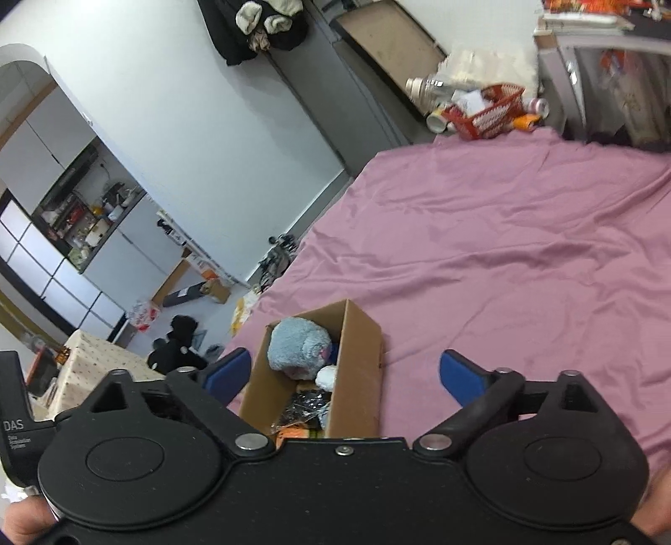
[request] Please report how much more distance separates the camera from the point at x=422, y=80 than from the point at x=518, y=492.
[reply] 0.67m.
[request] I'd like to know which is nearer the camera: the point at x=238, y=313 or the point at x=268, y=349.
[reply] The point at x=268, y=349.
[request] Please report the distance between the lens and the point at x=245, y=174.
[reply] 1.43m.
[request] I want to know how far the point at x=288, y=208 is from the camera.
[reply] 1.63m.
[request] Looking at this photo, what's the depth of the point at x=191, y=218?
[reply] 1.32m.
